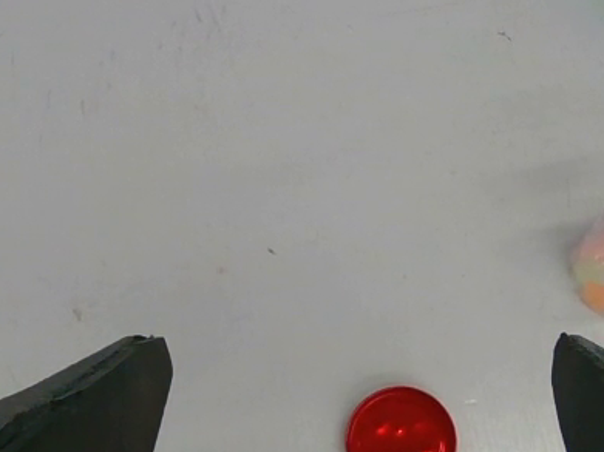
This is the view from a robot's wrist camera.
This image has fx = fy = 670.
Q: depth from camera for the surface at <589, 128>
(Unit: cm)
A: Roughly 45.0 cm.
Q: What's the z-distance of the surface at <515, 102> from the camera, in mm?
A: Roughly 465 mm.
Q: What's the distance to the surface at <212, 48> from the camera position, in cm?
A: Roughly 51.5 cm.
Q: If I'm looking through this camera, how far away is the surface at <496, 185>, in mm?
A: Roughly 442 mm.
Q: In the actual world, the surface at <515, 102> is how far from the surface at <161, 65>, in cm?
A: Roughly 25.9 cm.
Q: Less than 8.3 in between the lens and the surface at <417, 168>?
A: No.
